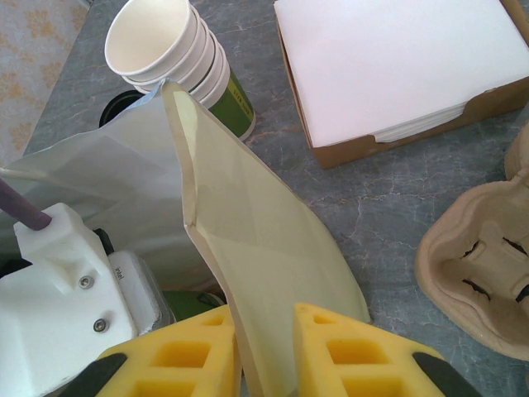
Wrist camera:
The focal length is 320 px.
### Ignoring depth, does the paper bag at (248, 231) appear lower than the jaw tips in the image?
No.

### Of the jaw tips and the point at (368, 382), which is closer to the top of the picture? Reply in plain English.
The jaw tips are nearer the top of the picture than the point at (368, 382).

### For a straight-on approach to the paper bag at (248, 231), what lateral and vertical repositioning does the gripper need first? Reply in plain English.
That's 0.7 centimeters left and 1.3 centimeters up.

